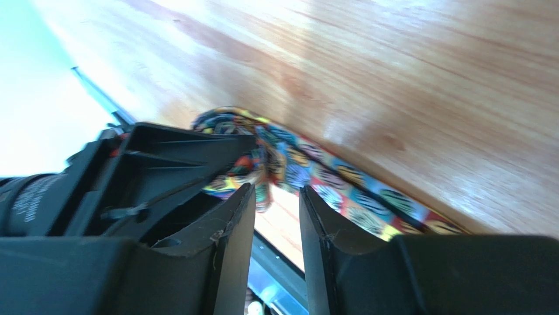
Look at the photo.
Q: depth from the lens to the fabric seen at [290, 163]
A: About 17.2 centimeters from the camera.
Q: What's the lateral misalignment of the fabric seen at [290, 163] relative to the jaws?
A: 0.9 centimeters right, roughly.
